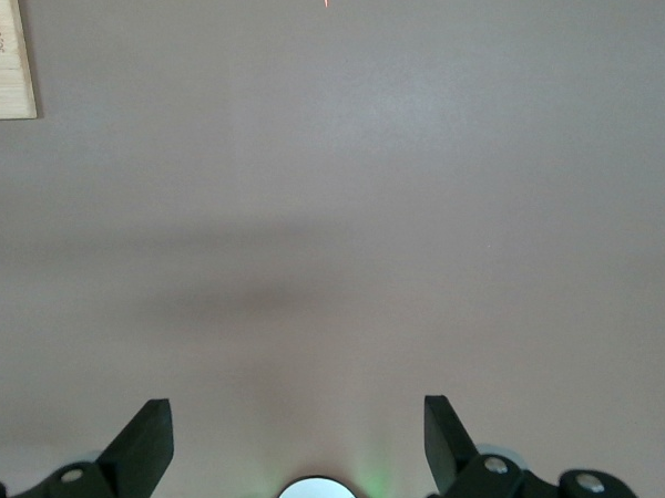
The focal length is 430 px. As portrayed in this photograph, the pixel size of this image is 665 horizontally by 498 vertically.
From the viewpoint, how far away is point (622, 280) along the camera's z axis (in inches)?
25.42

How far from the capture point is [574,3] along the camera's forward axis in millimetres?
563

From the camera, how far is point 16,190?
0.616 meters

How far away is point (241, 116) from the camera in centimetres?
59.5

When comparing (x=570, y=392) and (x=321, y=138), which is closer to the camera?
(x=321, y=138)

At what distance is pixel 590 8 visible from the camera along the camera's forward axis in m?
0.565

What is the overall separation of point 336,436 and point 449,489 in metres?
0.654

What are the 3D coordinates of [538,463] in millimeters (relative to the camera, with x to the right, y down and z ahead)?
(343, 358, 713)

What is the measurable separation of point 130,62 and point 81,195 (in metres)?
0.202

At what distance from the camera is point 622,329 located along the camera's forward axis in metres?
0.662

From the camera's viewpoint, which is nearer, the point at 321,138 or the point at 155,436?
the point at 155,436

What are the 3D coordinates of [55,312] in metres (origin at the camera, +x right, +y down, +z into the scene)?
(-0.430, 0.099, 0.657)

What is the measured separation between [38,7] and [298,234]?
462 mm

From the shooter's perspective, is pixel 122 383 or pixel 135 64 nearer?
pixel 135 64

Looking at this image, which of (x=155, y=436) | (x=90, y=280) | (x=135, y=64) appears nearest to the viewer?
(x=155, y=436)

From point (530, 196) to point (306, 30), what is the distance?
390 millimetres

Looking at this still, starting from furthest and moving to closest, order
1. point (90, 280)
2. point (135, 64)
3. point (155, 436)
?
point (90, 280), point (135, 64), point (155, 436)

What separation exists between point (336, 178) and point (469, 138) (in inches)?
7.65

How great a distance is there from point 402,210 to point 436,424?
1.664ft

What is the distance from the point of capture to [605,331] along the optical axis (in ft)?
2.175

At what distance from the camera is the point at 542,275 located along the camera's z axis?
64.4cm

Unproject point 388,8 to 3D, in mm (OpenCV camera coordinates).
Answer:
(74, -319, 564)

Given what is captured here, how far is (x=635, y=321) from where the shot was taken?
66.0 cm
